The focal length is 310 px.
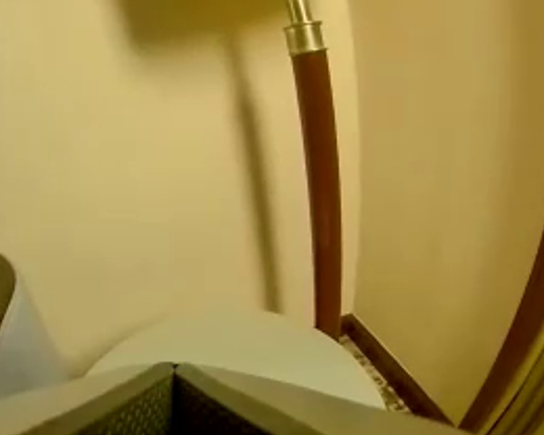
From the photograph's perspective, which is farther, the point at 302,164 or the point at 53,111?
the point at 302,164

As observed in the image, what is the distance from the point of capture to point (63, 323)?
31.65 inches

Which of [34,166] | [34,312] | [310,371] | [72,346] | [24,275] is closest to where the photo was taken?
[310,371]

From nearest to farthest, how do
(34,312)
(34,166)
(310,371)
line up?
(310,371) < (34,312) < (34,166)

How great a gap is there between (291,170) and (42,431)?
0.89 meters

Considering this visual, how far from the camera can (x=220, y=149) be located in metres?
0.81

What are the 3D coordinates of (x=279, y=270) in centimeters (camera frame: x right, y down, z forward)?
(2.6, 17.2, 103.5)

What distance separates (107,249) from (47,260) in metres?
0.18

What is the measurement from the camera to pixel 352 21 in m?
0.82

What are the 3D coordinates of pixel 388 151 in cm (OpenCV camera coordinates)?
(32.4, -17.6, 88.2)

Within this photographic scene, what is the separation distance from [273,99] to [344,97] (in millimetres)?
226

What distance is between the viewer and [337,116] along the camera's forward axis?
915 millimetres

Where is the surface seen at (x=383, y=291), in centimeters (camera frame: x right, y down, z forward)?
(36.7, 23.8, 104.6)

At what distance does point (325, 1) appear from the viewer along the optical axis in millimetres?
777

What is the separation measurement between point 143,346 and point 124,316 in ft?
1.36

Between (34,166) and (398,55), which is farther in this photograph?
(398,55)

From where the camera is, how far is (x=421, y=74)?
694 mm

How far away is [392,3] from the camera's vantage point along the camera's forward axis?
68.0cm

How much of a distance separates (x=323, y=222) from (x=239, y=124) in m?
0.34

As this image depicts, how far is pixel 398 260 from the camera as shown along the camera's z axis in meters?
0.95

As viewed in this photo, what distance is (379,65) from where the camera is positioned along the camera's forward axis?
31.59 inches

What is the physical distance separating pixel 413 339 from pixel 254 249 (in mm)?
558
